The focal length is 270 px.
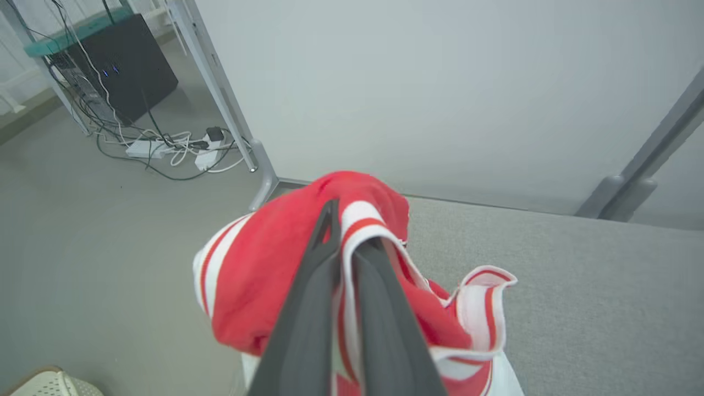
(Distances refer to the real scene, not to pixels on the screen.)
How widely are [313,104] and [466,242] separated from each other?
19.85 inches

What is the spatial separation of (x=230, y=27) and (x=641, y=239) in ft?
2.801

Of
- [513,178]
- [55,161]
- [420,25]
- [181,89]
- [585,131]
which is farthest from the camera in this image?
[181,89]

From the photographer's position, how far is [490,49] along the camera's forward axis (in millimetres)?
489

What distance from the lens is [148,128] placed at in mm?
1573

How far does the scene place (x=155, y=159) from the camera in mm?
1309

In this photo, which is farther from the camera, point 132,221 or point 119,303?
point 132,221

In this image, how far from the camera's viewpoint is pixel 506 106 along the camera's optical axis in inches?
21.82

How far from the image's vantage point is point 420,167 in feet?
2.430

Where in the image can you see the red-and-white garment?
(258,286)

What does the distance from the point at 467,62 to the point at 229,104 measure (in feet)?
2.544

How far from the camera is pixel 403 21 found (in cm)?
49.8

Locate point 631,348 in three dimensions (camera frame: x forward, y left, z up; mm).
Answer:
(267, -301, -168)

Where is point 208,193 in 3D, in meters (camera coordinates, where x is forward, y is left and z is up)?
(1.085, 0.575, -0.009)

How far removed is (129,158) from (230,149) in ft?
1.920

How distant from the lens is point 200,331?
2.366ft

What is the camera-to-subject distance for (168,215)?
3.409 feet

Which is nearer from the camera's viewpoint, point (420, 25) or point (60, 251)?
point (420, 25)
